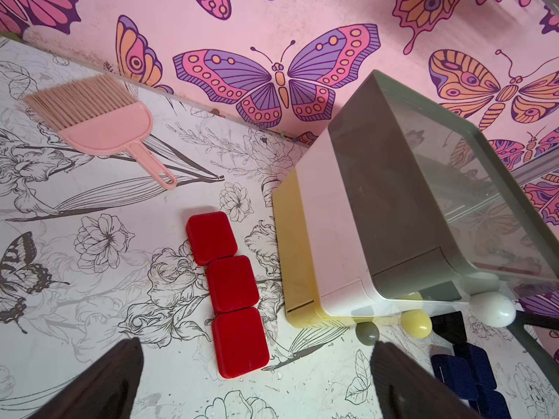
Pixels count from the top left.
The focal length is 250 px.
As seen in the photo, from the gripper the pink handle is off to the left.
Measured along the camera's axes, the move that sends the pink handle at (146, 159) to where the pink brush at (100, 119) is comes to 58 mm left, 47 mm up and 9 mm back.
